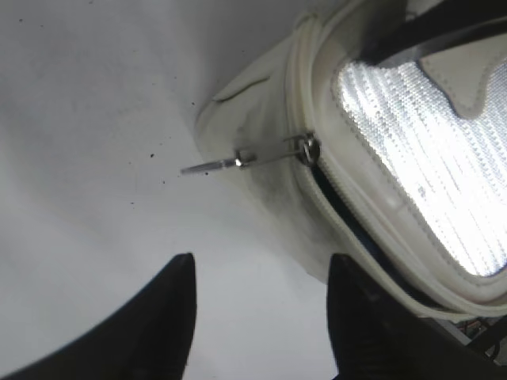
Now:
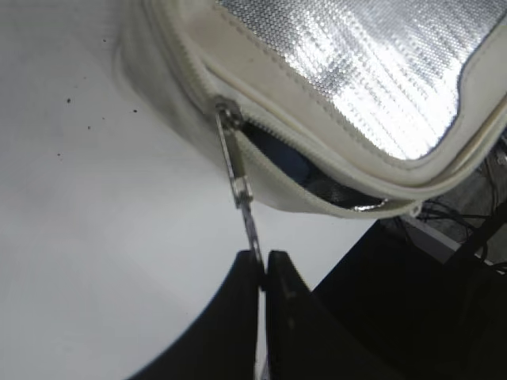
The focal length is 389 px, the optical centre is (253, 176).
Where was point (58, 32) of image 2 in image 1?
[156, 96]
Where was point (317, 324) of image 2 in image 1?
on the gripper
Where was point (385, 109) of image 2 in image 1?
[463, 226]
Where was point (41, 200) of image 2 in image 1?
[107, 241]
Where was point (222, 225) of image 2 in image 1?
[261, 292]
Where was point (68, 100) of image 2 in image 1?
[151, 155]
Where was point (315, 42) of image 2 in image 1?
[412, 159]
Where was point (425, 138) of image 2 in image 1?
[495, 256]
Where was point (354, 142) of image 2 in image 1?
[435, 252]
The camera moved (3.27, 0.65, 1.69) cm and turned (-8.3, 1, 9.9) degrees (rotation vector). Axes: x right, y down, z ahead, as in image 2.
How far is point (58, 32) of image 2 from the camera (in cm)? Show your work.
Same point in image 1: (156, 96)
Lens distortion: small
With the camera's turn undone = (156, 96) rotated by (8.3, -1, -9.9) degrees = (127, 54)
Shift in x = 127 - 58 = 69 px
Pixels from centre = 127 - 253 = -126 px
Depth = (focal length · move right - pixels from centre · move ahead) / shift = (389 · 3.27 - (-126) · 1.69) / 69 = (1272.03 - (-212.94)) / 69 = 1484.97 / 69 = 21.5 cm
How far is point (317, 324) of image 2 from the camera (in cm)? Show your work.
Same point in image 1: it moves with the camera, so can't triangulate
Depth ≈ 7.9 cm
